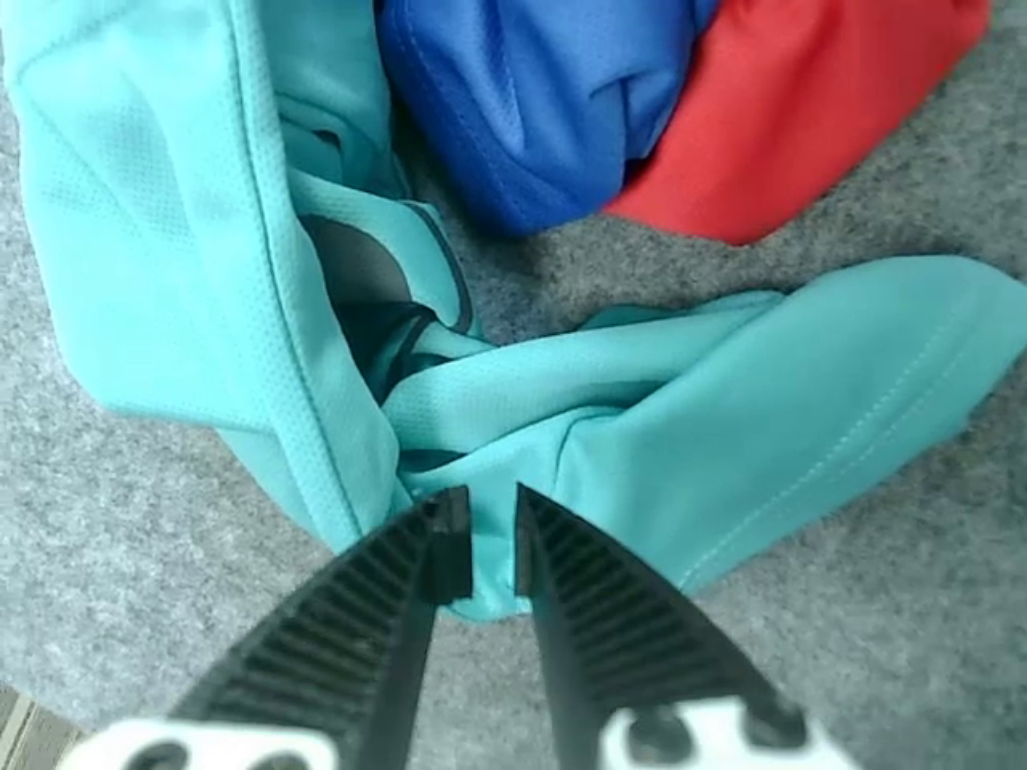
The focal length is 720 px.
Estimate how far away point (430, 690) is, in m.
0.212
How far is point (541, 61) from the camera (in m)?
0.132
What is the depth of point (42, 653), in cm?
23.3
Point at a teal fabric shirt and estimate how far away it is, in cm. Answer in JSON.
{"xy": [247, 281], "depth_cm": 12.7}
